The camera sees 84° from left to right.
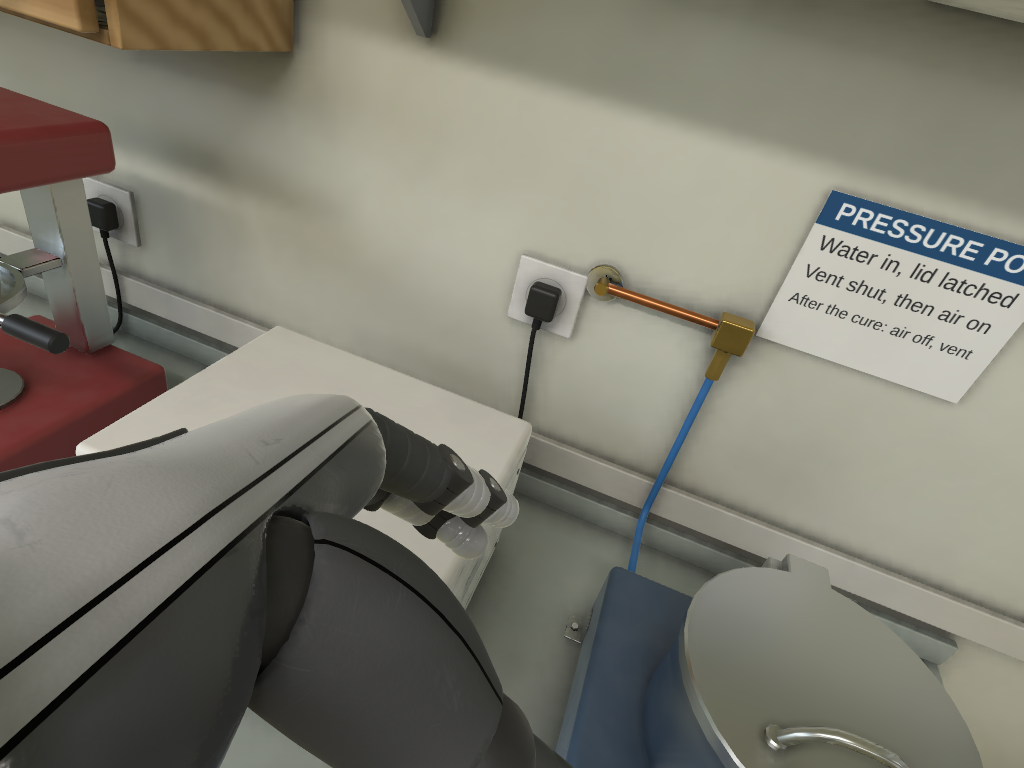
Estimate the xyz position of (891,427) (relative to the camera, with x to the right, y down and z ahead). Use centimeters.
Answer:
(42.0, 4.8, 62.8)

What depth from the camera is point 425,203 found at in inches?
26.69

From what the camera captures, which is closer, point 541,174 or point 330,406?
point 330,406

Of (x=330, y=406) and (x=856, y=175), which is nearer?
(x=330, y=406)

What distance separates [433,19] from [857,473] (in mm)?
686

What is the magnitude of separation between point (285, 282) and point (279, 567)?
800 mm

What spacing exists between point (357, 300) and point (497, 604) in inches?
17.14

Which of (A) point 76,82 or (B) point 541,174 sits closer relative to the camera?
(B) point 541,174

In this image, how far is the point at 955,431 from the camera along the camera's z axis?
1.997 ft

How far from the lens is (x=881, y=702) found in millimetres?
433

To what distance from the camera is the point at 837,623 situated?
48.8cm

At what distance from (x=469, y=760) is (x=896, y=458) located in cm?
71.3

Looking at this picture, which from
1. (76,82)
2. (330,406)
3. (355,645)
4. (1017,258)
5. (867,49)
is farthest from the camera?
(76,82)

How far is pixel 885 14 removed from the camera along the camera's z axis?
18.43 inches

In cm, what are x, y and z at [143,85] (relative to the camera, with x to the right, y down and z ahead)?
(-47.0, -38.0, 72.4)

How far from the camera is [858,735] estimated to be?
407 mm

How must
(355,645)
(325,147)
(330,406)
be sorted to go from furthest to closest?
1. (325,147)
2. (330,406)
3. (355,645)

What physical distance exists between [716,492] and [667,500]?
0.063m

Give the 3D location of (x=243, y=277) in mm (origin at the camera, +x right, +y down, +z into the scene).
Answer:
(-389, -154, 823)

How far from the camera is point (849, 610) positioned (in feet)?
1.649

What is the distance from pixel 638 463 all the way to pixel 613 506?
0.252 ft

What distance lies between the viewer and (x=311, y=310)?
31.97 inches

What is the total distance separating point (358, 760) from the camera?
79 mm
